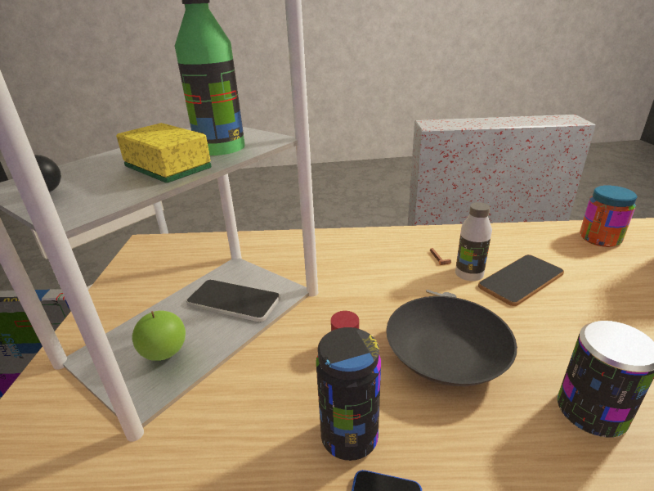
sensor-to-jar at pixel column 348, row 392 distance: 399 mm
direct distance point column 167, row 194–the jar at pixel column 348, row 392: 268 mm
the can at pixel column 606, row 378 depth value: 431 mm
